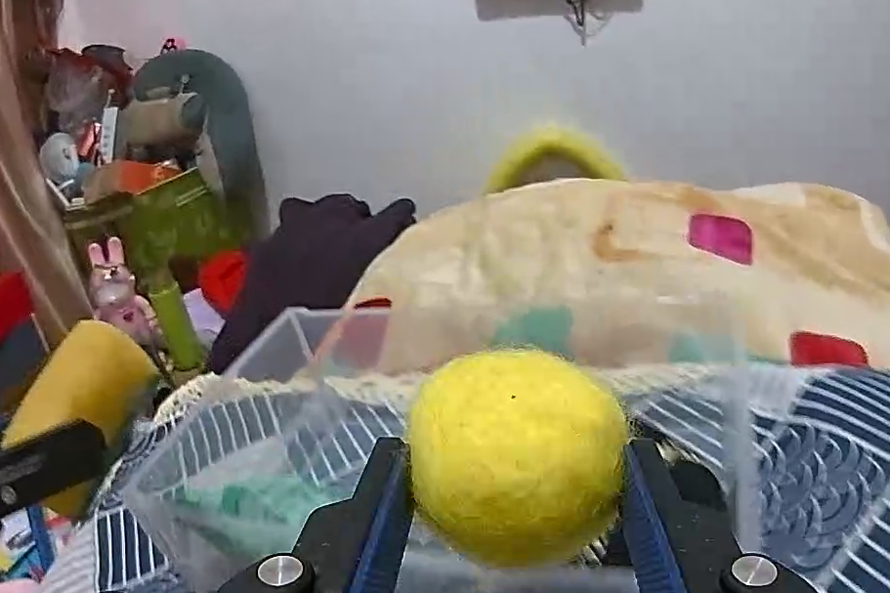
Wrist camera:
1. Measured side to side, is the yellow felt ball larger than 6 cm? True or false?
False
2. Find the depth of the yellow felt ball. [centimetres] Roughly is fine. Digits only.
11
